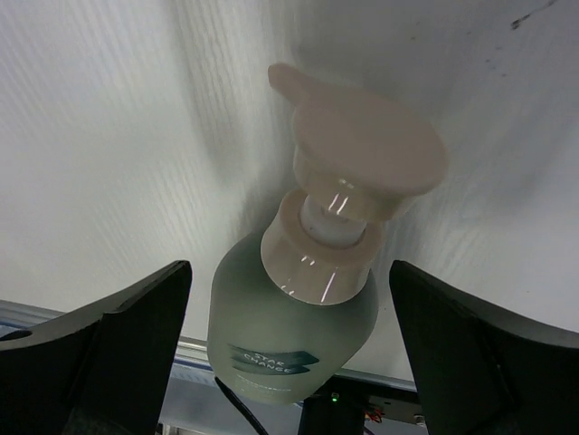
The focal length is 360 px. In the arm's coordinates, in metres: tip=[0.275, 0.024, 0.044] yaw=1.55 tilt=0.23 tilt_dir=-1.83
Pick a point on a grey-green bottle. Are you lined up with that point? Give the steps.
Grey-green bottle: pixel (289, 326)
Where the gripper would land: (288, 267)
Offset right in the picture ≈ 0.003 m
Offset up in the picture ≈ -0.018 m
Picture right, in the arm's axes = (cos(yaw), sin(yaw)) = (cos(1.55), sin(1.55)) = (0.021, 1.000)
Picture up, in the arm's axes = (-sin(yaw), cos(yaw)) = (-1.000, 0.021)
Move = offset right × picture right + offset up × picture up = 0.003 × (0.021, 1.000) + (-0.018) × (-1.000, 0.021) = (0.018, 0.003) m
Target = tip + move = (0.275, 0.024) + (0.018, 0.003) = (0.293, 0.027) m
Distance to move = √(0.018² + 0.003²) = 0.018 m
Lined up (within 0.02 m)? 0.018 < 0.02, so yes
